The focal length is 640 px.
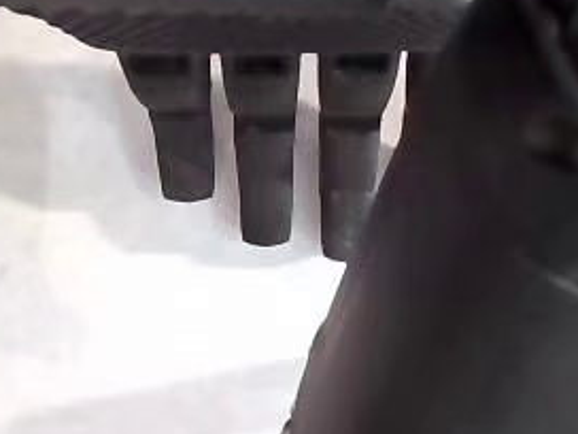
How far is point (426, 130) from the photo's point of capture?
0.203ft

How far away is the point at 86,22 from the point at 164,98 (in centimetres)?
7.4

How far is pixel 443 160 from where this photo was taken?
5.9cm

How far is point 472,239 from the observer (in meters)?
0.056

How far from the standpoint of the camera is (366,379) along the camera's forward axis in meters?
0.068

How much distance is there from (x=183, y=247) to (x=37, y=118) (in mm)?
60

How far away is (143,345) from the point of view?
0.226 meters

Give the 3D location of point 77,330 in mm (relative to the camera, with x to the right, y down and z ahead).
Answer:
(-71, 38, 224)

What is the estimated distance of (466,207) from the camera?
0.056 meters

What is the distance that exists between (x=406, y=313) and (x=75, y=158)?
162 mm

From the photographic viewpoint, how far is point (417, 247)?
0.200 ft

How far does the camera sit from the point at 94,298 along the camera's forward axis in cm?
22.0

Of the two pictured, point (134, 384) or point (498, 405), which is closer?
point (498, 405)

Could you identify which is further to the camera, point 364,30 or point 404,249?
point 364,30

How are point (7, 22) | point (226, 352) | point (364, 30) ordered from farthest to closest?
point (226, 352)
point (7, 22)
point (364, 30)

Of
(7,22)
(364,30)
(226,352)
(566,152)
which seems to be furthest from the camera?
(226,352)

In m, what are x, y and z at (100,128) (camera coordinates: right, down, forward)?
(-0.057, -0.027, 0.197)

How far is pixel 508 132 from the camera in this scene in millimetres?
53

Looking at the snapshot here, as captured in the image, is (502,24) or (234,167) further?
(234,167)

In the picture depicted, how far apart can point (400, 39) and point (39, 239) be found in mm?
161

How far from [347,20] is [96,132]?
0.438 feet

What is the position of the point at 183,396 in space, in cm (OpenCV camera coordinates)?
(-3.6, 6.3, 23.2)

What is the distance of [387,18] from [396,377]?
0.043m
